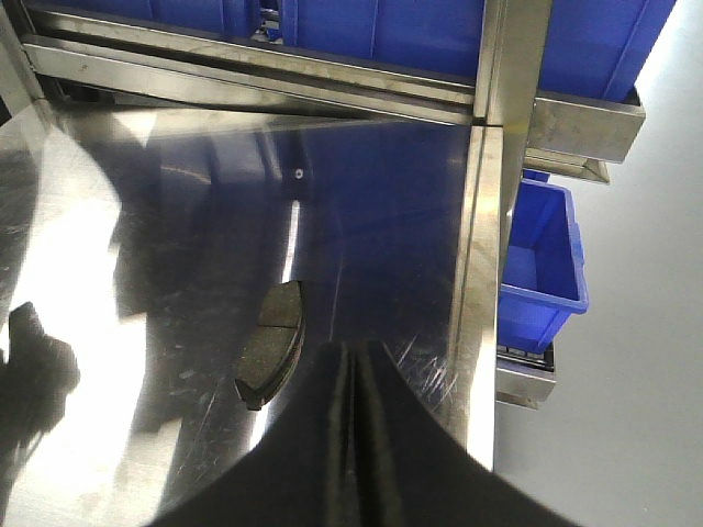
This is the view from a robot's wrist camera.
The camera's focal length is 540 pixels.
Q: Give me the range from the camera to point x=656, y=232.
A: 1633 mm.
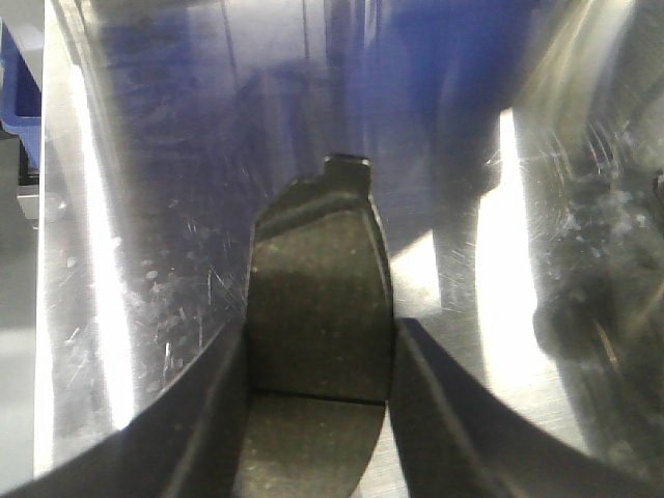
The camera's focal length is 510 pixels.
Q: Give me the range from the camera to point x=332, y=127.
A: 383 mm.
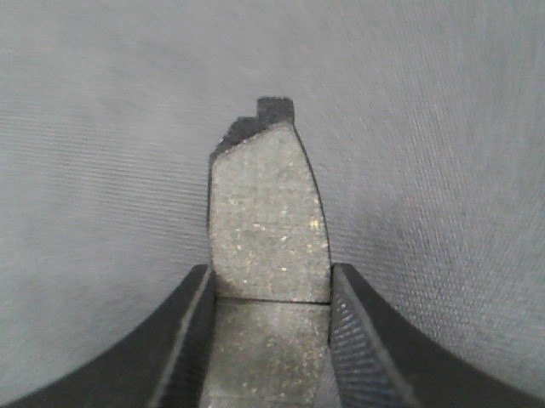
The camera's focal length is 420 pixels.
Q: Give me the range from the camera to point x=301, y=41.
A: 191 mm.
